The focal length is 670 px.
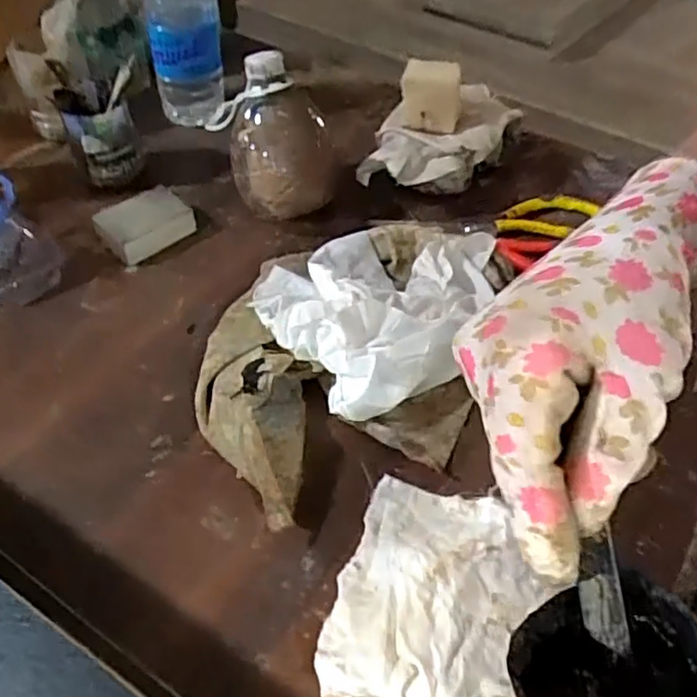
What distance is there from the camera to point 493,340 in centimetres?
22.0

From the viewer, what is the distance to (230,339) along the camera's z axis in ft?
1.555

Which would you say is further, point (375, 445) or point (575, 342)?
point (375, 445)

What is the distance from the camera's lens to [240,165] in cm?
55.3

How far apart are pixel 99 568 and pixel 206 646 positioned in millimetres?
81

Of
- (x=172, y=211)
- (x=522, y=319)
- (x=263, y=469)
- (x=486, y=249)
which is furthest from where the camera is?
(x=172, y=211)

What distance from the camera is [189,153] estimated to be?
0.663 meters

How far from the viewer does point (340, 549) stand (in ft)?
1.319

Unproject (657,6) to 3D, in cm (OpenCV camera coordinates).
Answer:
(45.3, -50.2, 98.5)

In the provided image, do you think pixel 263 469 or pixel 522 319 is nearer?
pixel 522 319

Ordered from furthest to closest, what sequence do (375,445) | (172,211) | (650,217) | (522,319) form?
(172,211), (375,445), (650,217), (522,319)

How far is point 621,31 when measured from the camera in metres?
0.958

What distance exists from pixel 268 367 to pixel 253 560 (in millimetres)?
122

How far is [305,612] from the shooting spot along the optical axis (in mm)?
378

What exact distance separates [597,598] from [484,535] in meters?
0.167

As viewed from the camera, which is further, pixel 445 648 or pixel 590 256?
pixel 445 648

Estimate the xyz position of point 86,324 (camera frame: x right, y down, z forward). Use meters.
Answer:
(-0.200, -0.018, 0.511)

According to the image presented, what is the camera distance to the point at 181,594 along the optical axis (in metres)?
0.381

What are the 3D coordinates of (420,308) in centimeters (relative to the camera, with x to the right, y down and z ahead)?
(5.1, -2.9, 48.1)

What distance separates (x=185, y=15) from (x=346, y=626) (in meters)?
0.540

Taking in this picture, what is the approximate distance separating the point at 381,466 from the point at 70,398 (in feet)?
0.716

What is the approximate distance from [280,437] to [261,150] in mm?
239

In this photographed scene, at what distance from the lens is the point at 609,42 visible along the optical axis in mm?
949
